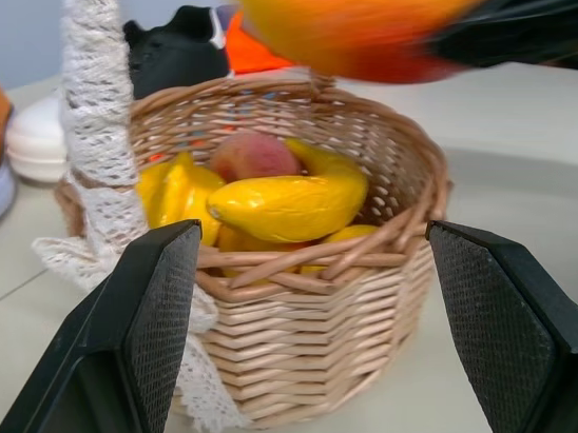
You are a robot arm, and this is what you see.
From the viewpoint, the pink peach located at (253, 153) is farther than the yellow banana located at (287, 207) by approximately 7.5 centimeters.
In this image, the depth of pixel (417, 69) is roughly 15.1 centimeters.
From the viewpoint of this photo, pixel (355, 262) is 15.1 centimeters away.
